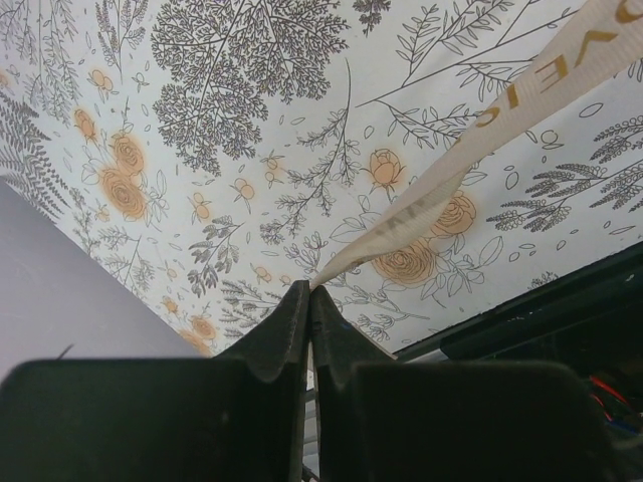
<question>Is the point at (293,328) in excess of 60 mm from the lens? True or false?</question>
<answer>true</answer>
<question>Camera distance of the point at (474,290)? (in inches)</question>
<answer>8.7 in or so.</answer>
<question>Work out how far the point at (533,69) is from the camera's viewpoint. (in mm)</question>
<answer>Roughly 151 mm from the viewpoint.</answer>
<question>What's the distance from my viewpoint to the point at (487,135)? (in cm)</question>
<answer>16.9 cm.</answer>
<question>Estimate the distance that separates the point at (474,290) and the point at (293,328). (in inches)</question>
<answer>Somewhere around 6.2 in.</answer>
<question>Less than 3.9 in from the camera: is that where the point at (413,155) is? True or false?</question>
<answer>false</answer>
